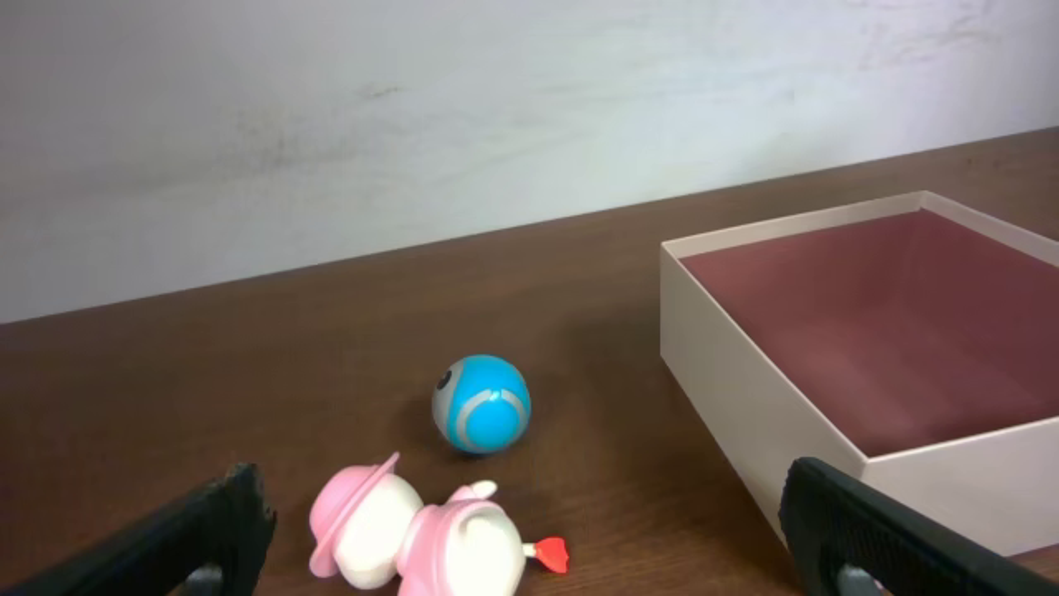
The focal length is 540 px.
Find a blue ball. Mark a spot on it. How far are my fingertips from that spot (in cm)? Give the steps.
Where the fingertips would meet: at (526, 489), depth ≈ 9.5 cm
Blue ball: at (483, 408), depth ≈ 30.2 cm
Ahead = object depth − fingertip depth = 30.2 − 9.5 = 20.7 cm
Right of the fingertips ≈ -2.6 cm
Down from the fingertips ≈ 2.7 cm
Straight-line distance = √(ahead² + right² + down²) = √(20.7² + (-2.6)² + 2.7²) = 21.0 cm
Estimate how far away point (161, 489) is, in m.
0.345
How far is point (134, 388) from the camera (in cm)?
45.0
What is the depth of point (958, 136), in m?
0.676
